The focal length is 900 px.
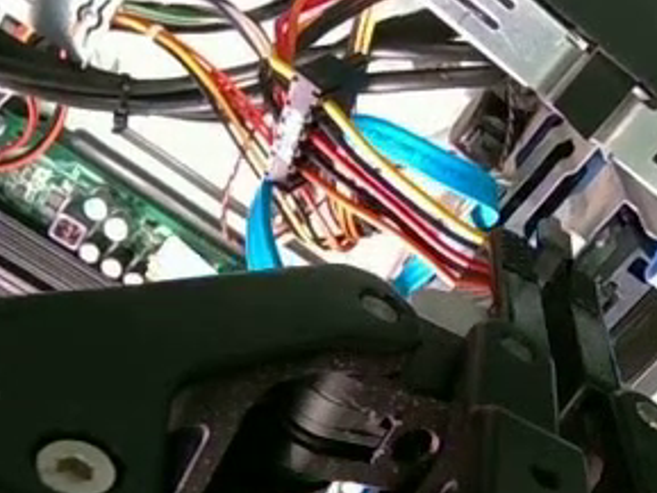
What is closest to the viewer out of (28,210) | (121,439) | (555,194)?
(121,439)

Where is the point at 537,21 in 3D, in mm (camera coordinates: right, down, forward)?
(34, -37, 149)

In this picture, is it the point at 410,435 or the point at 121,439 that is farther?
the point at 410,435

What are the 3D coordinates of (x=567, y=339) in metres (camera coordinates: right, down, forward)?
(0.039, 0.015, 0.142)

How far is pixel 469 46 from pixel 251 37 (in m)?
0.079

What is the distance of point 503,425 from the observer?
9.6cm

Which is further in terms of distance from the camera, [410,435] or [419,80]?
[419,80]

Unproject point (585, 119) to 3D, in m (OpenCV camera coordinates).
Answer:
(0.044, -0.022, 0.154)

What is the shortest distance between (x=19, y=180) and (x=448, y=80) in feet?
0.561

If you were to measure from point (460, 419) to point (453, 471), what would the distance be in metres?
0.011

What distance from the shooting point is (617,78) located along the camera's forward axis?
15.0cm

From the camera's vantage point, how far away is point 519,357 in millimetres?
123

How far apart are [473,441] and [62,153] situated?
26.8 cm

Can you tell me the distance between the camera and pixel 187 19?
0.305m

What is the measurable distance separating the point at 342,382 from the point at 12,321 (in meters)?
0.039

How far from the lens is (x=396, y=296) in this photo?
119mm

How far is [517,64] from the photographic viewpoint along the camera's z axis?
5.99 inches

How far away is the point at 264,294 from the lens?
108 mm

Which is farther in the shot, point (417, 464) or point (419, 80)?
point (419, 80)

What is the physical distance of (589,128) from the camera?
155 millimetres

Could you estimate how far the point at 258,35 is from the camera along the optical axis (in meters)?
0.293

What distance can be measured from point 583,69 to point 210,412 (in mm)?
92

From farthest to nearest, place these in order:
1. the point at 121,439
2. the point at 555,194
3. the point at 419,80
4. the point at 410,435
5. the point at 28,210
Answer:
the point at 28,210, the point at 419,80, the point at 555,194, the point at 410,435, the point at 121,439
